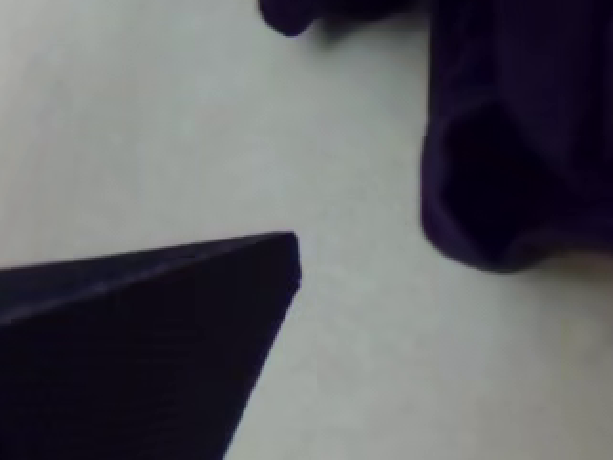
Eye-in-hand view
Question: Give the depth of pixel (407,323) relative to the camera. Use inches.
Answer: 6.7 inches

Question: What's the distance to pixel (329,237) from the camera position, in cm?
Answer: 18.9 centimetres

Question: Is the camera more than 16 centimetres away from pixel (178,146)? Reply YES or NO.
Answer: YES

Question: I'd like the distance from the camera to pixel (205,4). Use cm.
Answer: 25.0 centimetres

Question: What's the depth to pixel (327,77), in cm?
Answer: 20.3 centimetres

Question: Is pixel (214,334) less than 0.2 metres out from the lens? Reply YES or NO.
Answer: YES

